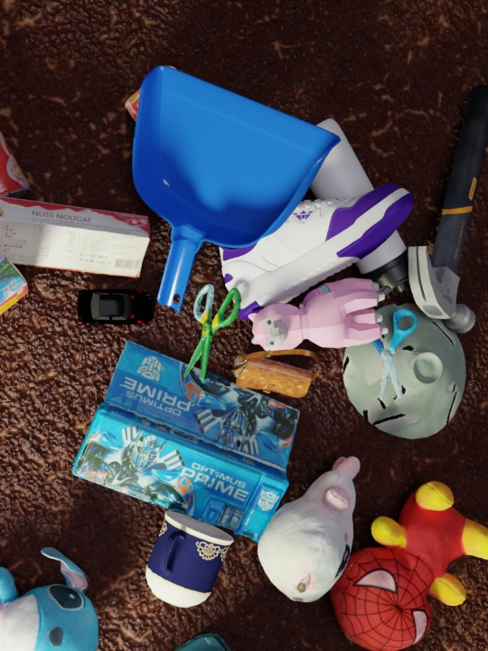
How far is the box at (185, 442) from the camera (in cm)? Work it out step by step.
Endpoints: (96, 409), (287, 484)
Physical size ≈ 24.4 cm
Apparent size = sqrt((287 - 96)^2 + (484 - 409)^2) = 205 px
Focal length ≈ 830 px
Distance = focal length * physical size / apparent size = 830 * 24.4 / 205 = 98.8 cm
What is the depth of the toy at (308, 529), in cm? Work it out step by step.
Endpoints: (359, 461), (270, 580)
Physical size ≈ 17.6 cm
Apparent size = sqrt((359 - 270)^2 + (580 - 461)^2) = 149 px
Distance = focal length * physical size / apparent size = 830 * 17.6 / 149 = 98.0 cm
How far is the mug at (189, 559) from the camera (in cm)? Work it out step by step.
Endpoints: (201, 521), (169, 604)
Physical size ≈ 10.2 cm
Apparent size = sqrt((201 - 169)^2 + (604 - 521)^2) = 89 px
Distance = focal length * physical size / apparent size = 830 * 10.2 / 89 = 95.1 cm
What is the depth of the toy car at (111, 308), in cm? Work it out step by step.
Endpoints: (77, 306), (154, 307)
Physical size ≈ 9.1 cm
Apparent size = sqrt((154 - 77)^2 + (307 - 306)^2) = 77 px
Distance = focal length * physical size / apparent size = 830 * 9.1 / 77 = 98.1 cm
